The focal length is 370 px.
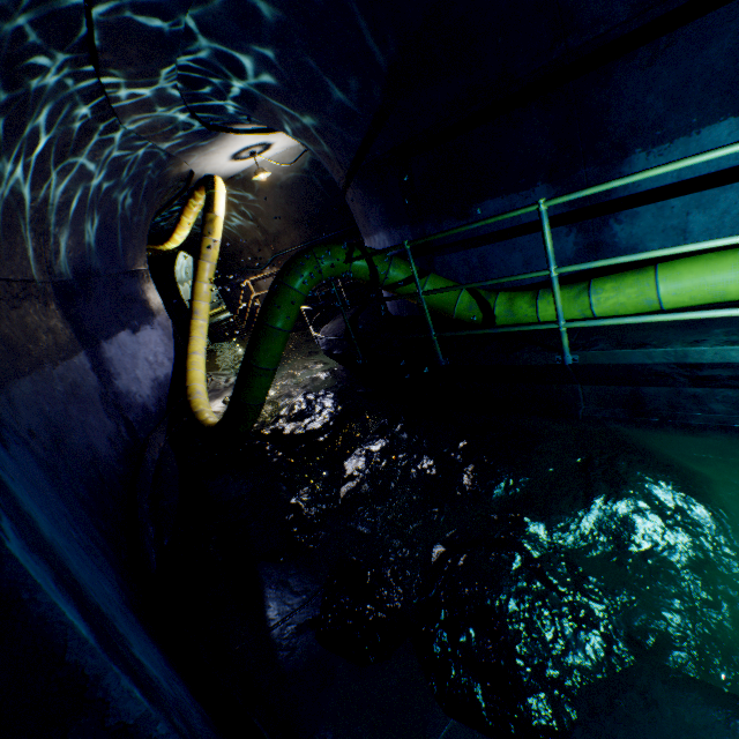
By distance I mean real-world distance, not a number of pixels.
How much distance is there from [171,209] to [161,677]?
12.0m

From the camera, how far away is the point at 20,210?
4.11 metres

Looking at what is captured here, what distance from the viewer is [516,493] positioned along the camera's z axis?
300 cm

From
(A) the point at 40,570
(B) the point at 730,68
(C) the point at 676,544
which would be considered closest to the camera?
(A) the point at 40,570

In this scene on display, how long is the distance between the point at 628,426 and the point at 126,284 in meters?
7.91

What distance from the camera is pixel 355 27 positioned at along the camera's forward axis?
360cm

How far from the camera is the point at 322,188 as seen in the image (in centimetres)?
1051

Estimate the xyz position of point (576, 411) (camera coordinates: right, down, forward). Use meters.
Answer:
(1.96, 0.40, 3.49)

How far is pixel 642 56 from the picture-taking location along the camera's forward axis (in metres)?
2.95

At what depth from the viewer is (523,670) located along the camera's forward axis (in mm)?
1820

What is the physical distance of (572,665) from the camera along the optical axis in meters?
1.87

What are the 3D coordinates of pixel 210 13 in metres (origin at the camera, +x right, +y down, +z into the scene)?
(-1.52, -3.42, 3.55)

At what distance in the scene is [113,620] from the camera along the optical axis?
3.38ft

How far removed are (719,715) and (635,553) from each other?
74 cm

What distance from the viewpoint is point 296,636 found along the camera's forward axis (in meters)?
2.41

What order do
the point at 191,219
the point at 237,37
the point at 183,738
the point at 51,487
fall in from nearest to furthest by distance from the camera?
the point at 183,738
the point at 51,487
the point at 237,37
the point at 191,219

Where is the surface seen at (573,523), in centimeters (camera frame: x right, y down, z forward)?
(142, 108, 258)

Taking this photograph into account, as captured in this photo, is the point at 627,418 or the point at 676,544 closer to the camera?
the point at 676,544

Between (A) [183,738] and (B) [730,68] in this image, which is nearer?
(A) [183,738]

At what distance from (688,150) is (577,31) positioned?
1.35 meters

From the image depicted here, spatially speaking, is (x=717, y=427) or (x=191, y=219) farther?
(x=191, y=219)

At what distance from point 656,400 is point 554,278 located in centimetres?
138

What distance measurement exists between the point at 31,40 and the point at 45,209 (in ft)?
7.63
